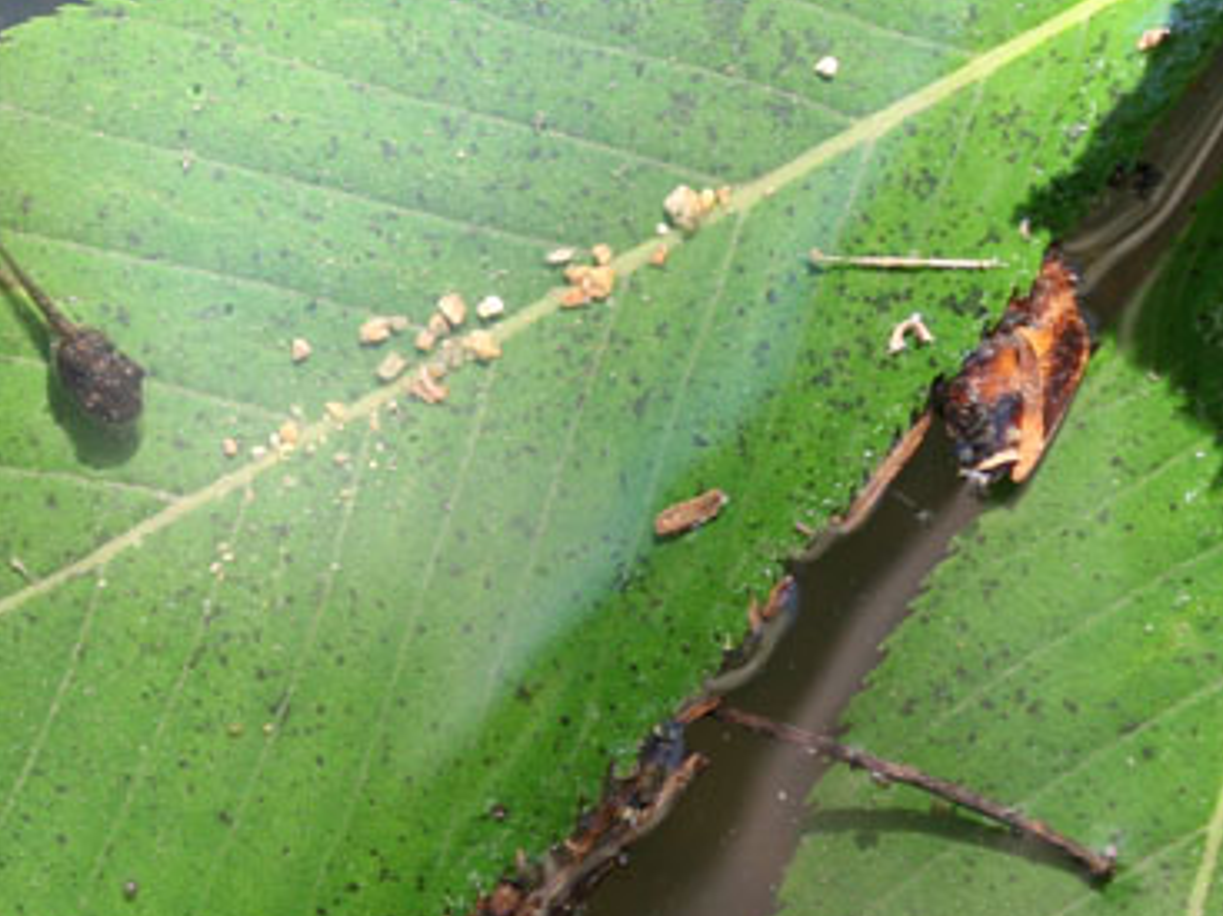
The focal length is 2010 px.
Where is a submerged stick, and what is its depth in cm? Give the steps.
Location: (924, 784)
Endpoints: (714, 707), (1114, 864)
Span in the image = √((1114 - 714)² + (864 - 707)²) = 430 px
Real span ≈ 3.0 cm
Depth = focal length × real span / span in the image = 2010 × 3.0 / 430 = 14.0 cm
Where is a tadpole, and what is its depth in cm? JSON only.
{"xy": [74, 344], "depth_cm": 13.3}
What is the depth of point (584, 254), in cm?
13.7
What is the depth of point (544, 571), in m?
0.139
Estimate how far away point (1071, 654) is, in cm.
14.2
